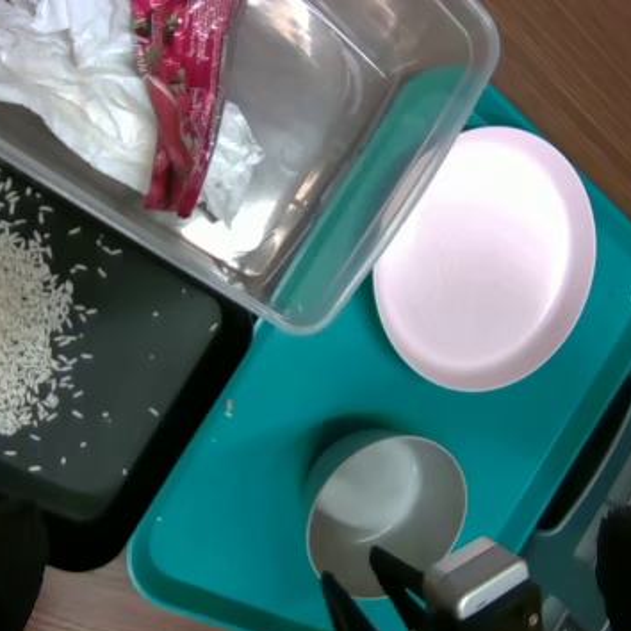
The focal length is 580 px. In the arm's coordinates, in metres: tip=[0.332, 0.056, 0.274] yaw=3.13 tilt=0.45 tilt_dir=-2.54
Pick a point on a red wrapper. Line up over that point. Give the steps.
Red wrapper: pixel (182, 27)
Going straight down, the gripper lands at: (154, 288)
Error right in the picture: about 0.015 m
Error up in the picture: about 0.136 m
Picture right, in the arm's axes = (cos(yaw), sin(yaw)) = (cos(3.13), sin(3.13)) = (-1.000, 0.012)
Picture up, in the arm's axes = (-sin(yaw), cos(yaw)) = (-0.012, -1.000)
Move = error right * picture right + error up * picture up = 0.015 * (-1.000, 0.012) + 0.136 * (-0.012, -1.000) = (-0.017, -0.136) m
New position = tip + move = (0.332, 0.056) + (-0.017, -0.136) = (0.315, -0.080) m
Distance to move = sqrt((-0.017)^2 + (-0.136)^2) = 0.137 m
Lined up already (within 0.02 m)? 0.137 >= 0.02, so no
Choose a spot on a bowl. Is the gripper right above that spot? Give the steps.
Bowl: pixel (387, 501)
Going straight down, the gripper lands at: (154, 288)
Error right in the picture: about 0.163 m
Error up in the picture: about -0.172 m
Picture right, in the arm's axes = (cos(yaw), sin(yaw)) = (cos(3.13), sin(3.13)) = (-1.000, 0.012)
Picture up, in the arm's axes = (-sin(yaw), cos(yaw)) = (-0.012, -1.000)
Move = error right * picture right + error up * picture up = 0.163 * (-1.000, 0.012) + (-0.172) * (-0.012, -1.000) = (-0.161, 0.174) m
New position = tip + move = (0.332, 0.056) + (-0.161, 0.174) = (0.171, 0.230) m
Distance to move = sqrt((-0.161)^2 + 0.174^2) = 0.237 m
Lined up (within 0.02 m)? 0.237 >= 0.02, so no
